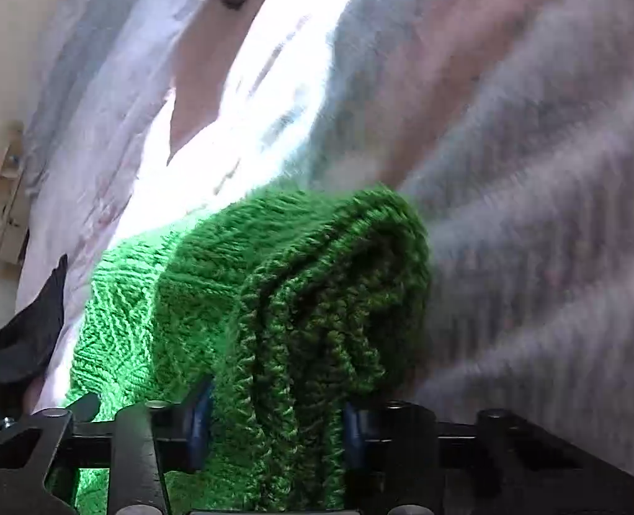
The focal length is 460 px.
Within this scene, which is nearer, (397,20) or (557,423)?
(557,423)

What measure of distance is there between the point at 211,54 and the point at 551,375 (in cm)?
47.4

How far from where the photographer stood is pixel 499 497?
0.191 ft

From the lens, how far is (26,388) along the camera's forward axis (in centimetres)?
73.7

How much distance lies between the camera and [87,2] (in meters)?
1.226

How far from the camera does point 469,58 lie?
0.150 metres

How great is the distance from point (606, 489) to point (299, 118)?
21.3 cm

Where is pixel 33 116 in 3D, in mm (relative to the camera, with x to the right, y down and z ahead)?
(-1033, -534, 1416)

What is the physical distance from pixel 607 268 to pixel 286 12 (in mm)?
283

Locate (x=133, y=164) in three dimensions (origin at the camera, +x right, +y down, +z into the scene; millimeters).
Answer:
(-237, -123, 559)

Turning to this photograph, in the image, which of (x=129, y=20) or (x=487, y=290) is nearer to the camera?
(x=487, y=290)

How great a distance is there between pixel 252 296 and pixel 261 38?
0.289m

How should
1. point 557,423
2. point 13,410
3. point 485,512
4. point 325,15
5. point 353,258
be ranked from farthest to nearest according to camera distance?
point 13,410, point 325,15, point 353,258, point 557,423, point 485,512

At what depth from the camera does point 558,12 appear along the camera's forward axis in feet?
0.403

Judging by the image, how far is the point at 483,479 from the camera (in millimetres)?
71

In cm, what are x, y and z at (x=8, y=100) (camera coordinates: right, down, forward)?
(-144.7, -77.1, 175.5)

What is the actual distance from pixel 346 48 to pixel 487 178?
0.364ft

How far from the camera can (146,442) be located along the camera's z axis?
0.245 ft

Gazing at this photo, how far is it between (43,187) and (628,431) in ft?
5.197

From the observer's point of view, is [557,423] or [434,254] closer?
[557,423]

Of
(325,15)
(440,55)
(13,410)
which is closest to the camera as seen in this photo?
(440,55)

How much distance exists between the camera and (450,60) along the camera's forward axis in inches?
6.16

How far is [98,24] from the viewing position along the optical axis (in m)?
1.199
